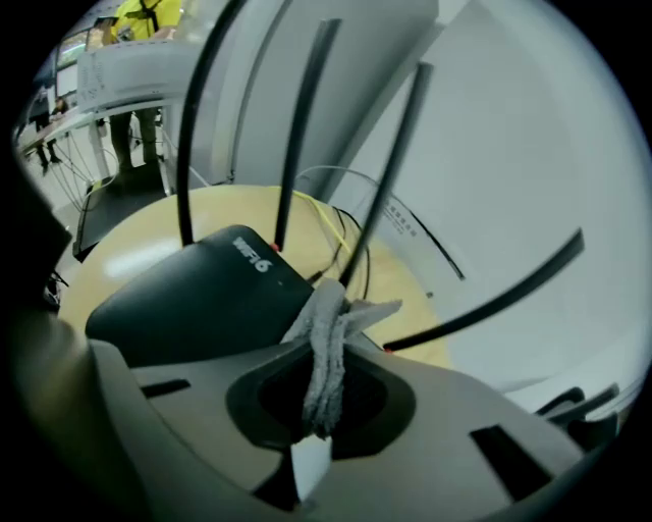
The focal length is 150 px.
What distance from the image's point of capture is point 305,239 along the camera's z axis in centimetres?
23.5

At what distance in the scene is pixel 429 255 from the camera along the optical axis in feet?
1.023

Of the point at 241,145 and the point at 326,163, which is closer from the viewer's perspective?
the point at 241,145

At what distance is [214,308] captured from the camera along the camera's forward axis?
0.302ft

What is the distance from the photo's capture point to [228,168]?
0.251 metres

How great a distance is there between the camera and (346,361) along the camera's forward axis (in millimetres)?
79

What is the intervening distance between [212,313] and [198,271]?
0.036 metres

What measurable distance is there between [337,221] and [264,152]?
0.236 metres

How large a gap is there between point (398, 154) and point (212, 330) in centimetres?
15.7

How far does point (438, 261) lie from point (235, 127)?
485 mm

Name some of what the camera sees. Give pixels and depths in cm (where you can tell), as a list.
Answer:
- yellow cable [332,228]
- cloth [331,326]: 9.5 cm
- round wooden table [132,246]
- router [199,296]: 9.1 cm
- antennas [302,134]: 8.6 cm

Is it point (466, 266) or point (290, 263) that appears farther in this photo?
point (466, 266)

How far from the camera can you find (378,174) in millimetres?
347

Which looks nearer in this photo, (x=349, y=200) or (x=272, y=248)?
(x=272, y=248)

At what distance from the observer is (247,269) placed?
0.120 meters

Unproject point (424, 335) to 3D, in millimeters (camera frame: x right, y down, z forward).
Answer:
(89, 70, 116)

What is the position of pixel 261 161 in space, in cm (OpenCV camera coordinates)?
(-15.2, -22.9, 31.1)

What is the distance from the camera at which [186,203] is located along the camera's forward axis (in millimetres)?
87
